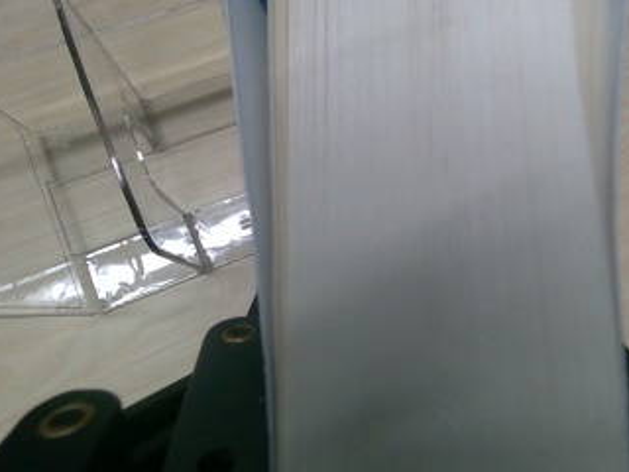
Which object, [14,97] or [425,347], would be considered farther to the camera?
[14,97]

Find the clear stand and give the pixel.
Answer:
[77, 219]

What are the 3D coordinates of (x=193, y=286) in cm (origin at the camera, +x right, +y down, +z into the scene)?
(-8.7, 3.7, 31.7)

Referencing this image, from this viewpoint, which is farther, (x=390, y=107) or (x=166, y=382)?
(x=166, y=382)

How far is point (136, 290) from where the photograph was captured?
0.315 m

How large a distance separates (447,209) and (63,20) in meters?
0.231

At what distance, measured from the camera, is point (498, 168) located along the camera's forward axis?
2.37 inches

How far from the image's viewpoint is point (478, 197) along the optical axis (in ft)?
0.198

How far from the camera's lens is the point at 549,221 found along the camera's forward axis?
0.193ft

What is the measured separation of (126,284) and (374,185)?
294mm

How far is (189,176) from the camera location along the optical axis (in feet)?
1.078

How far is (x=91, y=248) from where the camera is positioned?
31.8cm

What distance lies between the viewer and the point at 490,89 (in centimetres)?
6.1

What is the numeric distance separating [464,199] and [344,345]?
27mm

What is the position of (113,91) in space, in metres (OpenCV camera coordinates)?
(-0.113, -0.081, 0.246)

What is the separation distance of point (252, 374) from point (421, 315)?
0.109 feet

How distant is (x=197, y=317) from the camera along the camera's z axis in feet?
1.030

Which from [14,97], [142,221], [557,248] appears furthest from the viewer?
[14,97]
